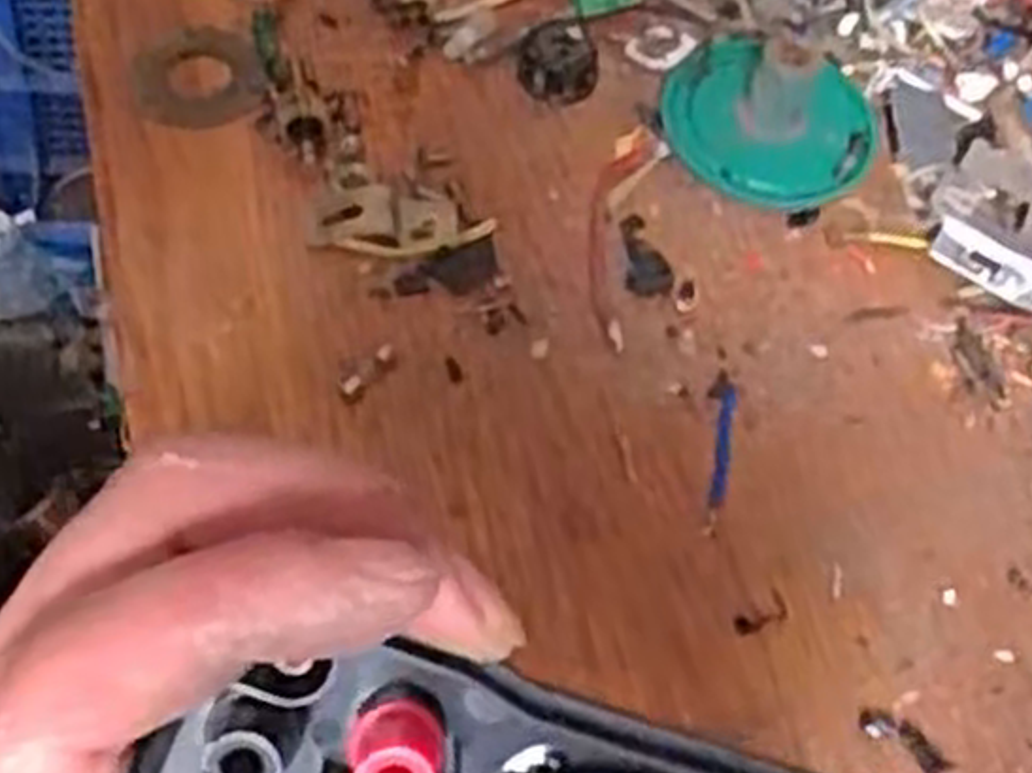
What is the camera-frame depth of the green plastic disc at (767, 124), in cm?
46.3
